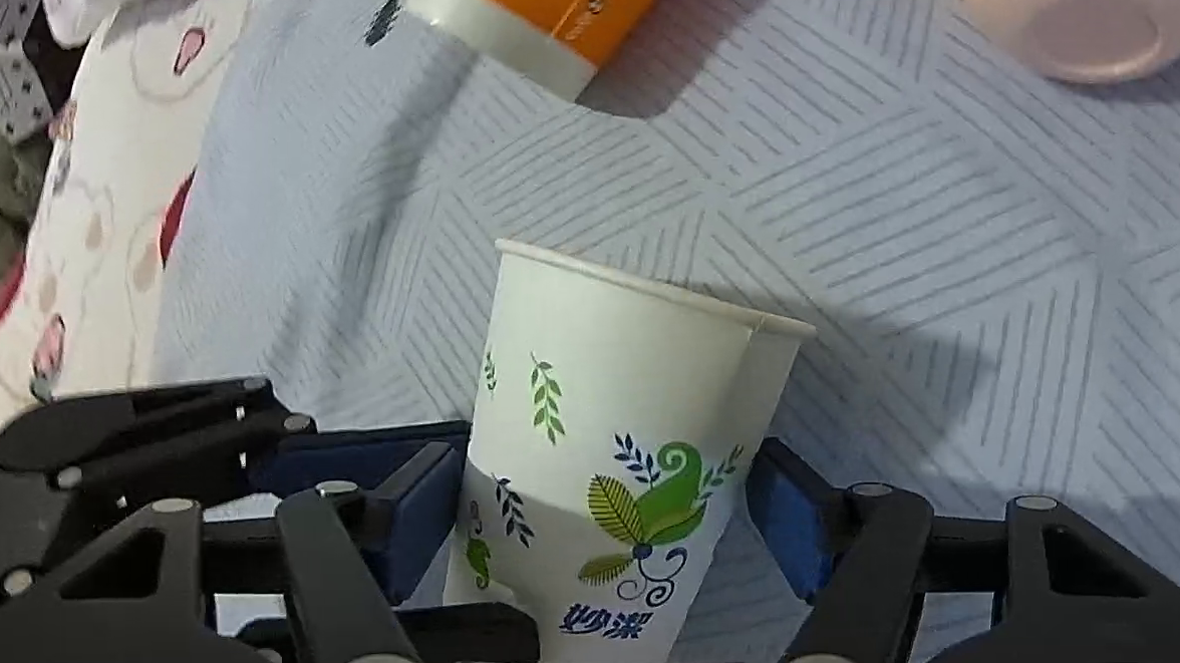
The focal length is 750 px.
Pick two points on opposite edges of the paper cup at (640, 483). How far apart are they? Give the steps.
True span ≈ 4.8 cm
Edges: (471, 436), (733, 510)
Span in the image = √((733 - 471)² + (510 - 436)²) = 272 px
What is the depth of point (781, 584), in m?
0.156
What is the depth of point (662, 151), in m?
0.202
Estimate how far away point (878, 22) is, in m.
0.175
